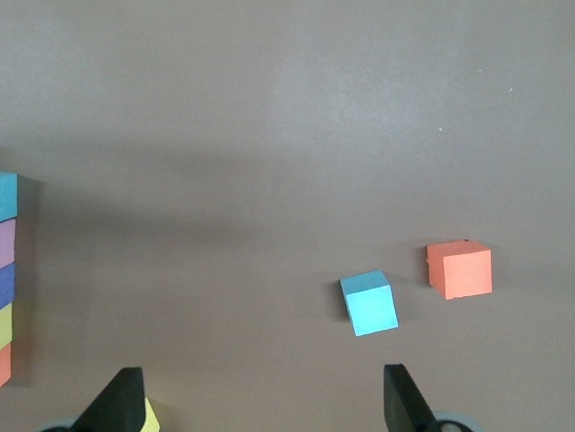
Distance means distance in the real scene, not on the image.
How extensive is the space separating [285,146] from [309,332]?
270 millimetres

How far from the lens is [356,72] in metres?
0.524

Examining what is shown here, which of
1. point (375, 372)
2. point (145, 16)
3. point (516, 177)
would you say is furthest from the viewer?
point (375, 372)

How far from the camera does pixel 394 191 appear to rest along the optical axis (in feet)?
1.823

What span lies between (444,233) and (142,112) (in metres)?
0.440

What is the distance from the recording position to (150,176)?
54.7 centimetres

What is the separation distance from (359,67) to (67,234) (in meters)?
0.451

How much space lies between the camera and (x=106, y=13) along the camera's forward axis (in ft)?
1.660

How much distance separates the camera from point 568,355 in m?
0.609

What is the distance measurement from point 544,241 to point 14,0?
76.6cm

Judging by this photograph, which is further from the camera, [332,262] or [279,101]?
[332,262]

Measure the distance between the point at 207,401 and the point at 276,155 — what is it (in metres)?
0.387

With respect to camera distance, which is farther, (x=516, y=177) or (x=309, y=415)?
(x=309, y=415)

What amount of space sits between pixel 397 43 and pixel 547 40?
0.194 meters

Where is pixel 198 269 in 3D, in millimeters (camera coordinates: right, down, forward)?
(-125, 75, 574)

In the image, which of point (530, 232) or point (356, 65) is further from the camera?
point (530, 232)

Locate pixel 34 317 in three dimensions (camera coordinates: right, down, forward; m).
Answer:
(-0.366, 0.147, 0.586)

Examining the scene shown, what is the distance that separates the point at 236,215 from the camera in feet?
1.835

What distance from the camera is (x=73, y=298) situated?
580 mm

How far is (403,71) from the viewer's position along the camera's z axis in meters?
0.524

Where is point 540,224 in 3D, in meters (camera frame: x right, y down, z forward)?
(0.358, 0.013, 0.568)

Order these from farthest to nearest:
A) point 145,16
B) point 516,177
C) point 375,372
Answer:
point 375,372 > point 516,177 > point 145,16

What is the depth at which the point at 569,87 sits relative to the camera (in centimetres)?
53.1
